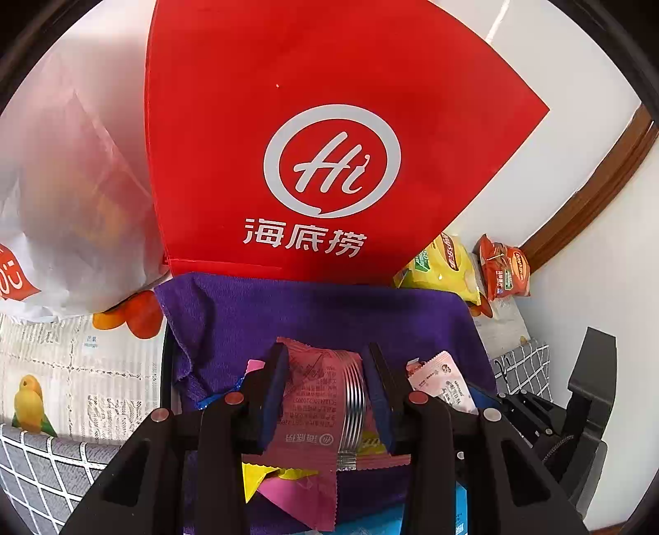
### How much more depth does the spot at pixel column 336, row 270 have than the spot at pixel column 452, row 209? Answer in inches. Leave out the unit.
2.1

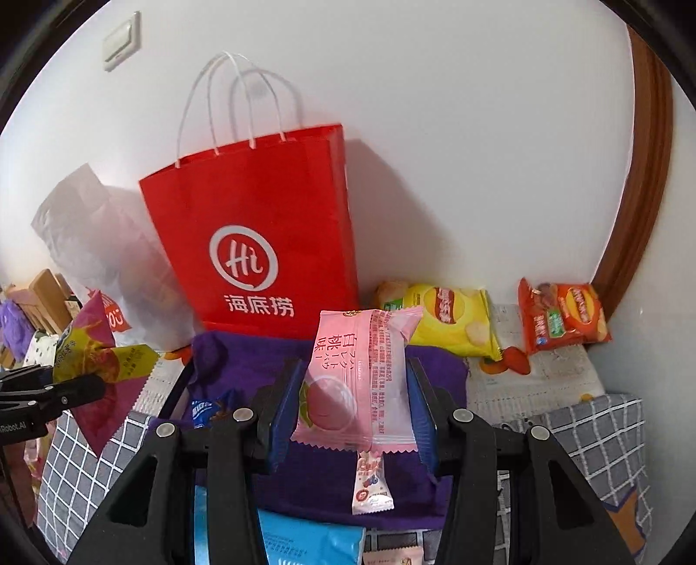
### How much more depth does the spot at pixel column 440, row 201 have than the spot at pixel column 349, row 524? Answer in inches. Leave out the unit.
6.2

